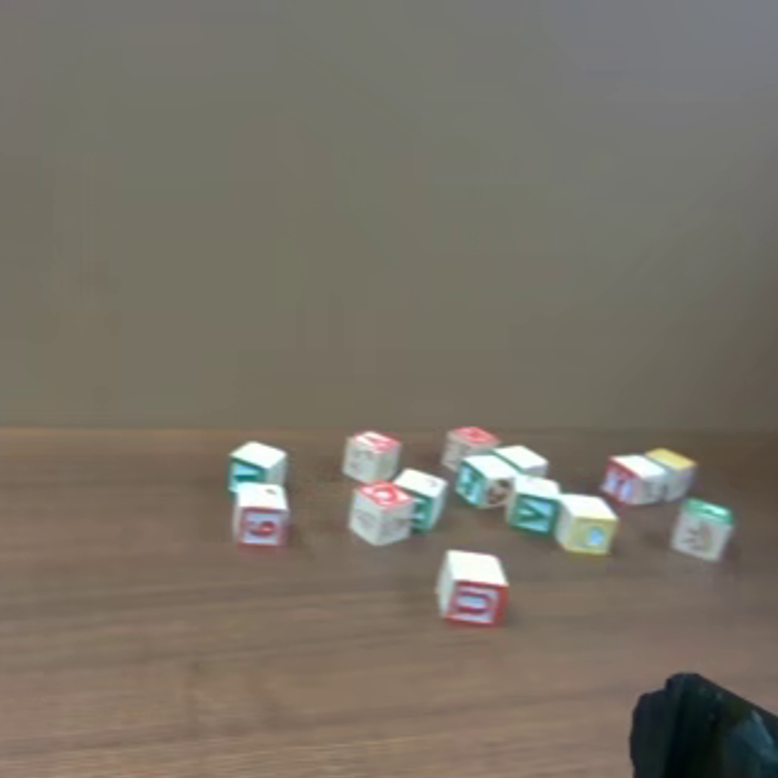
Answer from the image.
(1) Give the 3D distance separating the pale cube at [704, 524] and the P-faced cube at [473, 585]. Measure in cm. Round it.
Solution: About 22 centimeters
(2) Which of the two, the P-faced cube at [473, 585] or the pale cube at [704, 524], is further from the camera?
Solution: The pale cube
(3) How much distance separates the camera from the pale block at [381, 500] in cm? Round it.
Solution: About 52 centimeters
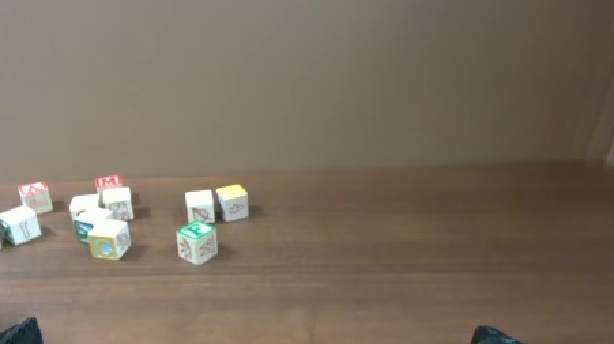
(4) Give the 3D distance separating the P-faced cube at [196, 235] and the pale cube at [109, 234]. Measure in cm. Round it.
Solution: About 9 centimeters
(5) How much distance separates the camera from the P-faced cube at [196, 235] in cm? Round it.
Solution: About 43 centimeters
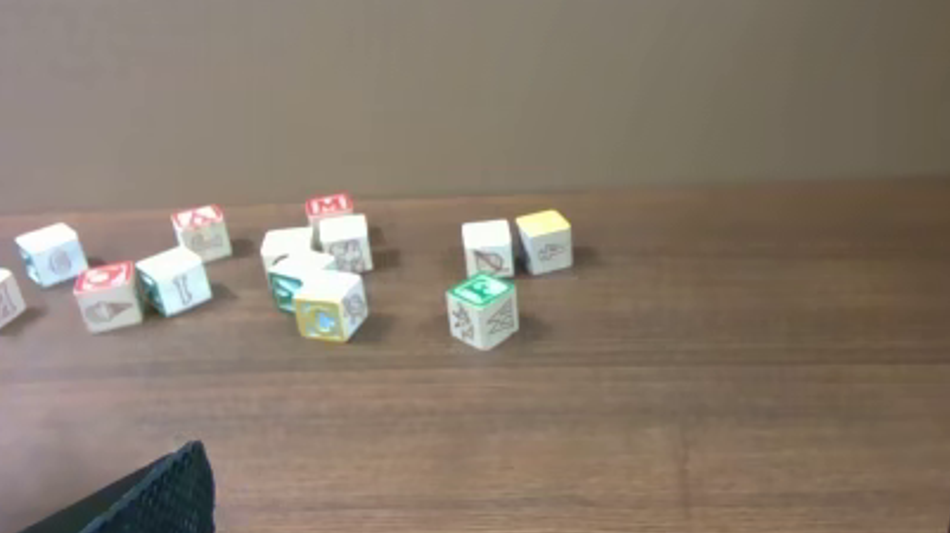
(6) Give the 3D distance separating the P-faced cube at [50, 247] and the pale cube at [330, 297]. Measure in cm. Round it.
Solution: About 22 centimeters
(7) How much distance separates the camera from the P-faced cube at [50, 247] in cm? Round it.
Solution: About 51 centimeters
